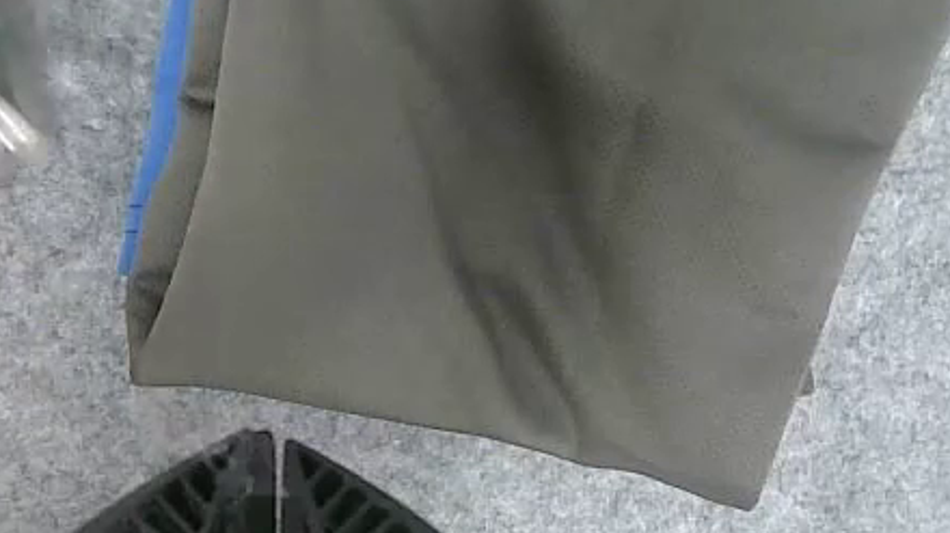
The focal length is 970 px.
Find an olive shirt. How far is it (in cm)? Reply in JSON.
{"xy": [564, 111], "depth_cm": 20.8}
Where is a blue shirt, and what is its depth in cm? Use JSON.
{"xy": [173, 85], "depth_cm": 22.8}
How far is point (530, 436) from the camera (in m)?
0.235
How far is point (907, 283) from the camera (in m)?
0.302
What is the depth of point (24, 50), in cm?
11.4
